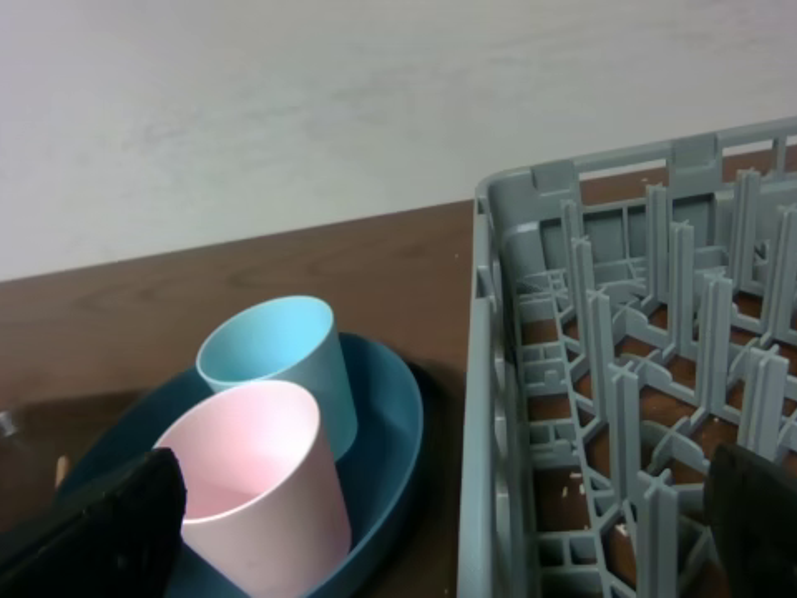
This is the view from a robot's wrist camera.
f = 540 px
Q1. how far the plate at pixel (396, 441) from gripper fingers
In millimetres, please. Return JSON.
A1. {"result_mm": 216}

